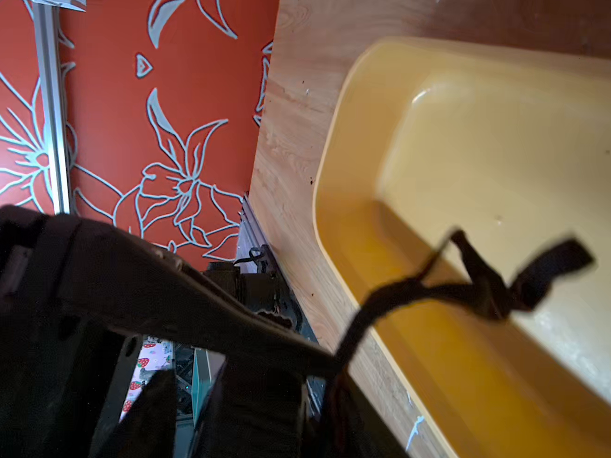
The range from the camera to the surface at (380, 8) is 32.5 centimetres.
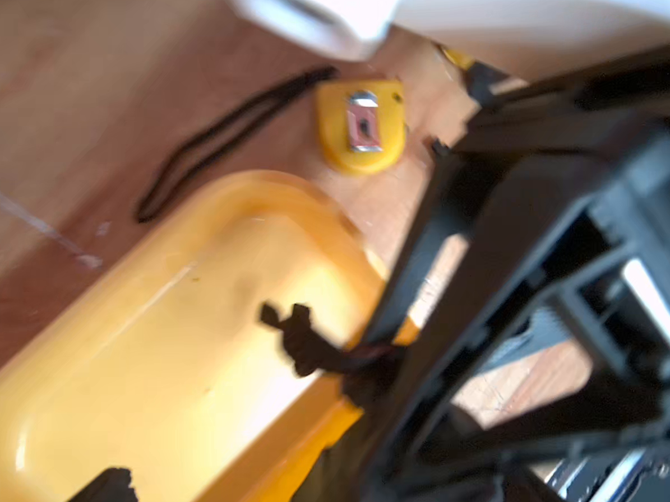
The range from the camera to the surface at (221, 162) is 24.0 centimetres.
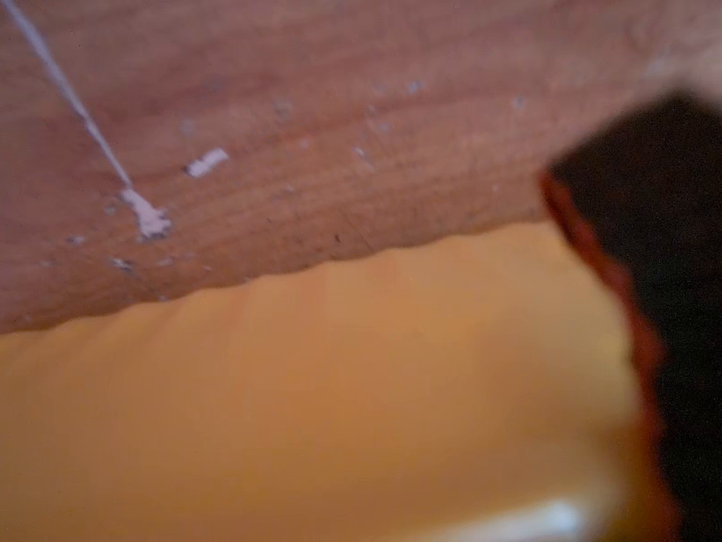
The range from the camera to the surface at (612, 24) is 6.9 centimetres.
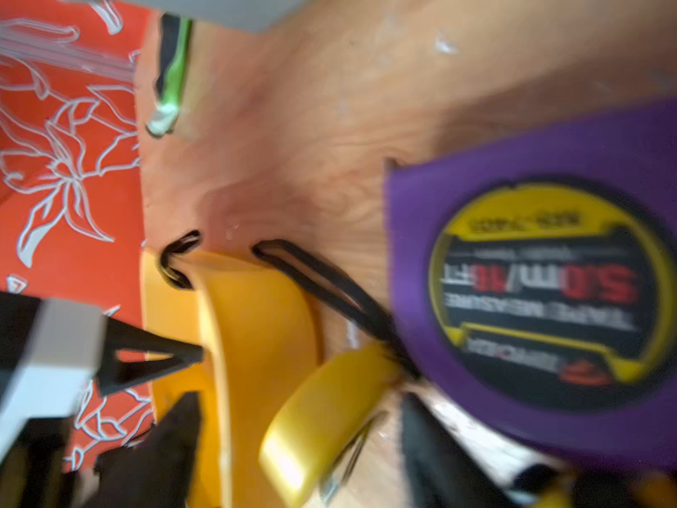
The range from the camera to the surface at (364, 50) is 13.3 centimetres.
